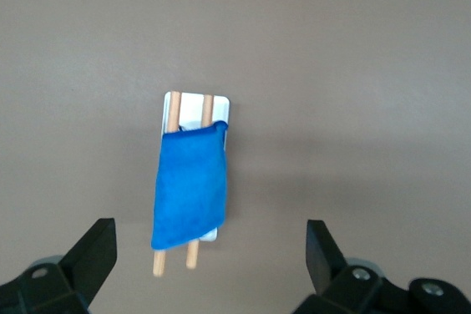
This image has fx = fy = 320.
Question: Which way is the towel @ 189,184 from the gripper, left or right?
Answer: Left.

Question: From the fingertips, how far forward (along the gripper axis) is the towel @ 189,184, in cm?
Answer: Approximately 25.7 centimeters.

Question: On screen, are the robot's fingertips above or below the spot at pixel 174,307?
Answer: Above.

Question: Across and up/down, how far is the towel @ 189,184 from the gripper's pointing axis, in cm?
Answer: 4.4 centimeters left, 4.8 centimeters down.

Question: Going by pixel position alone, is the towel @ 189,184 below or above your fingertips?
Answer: Above.

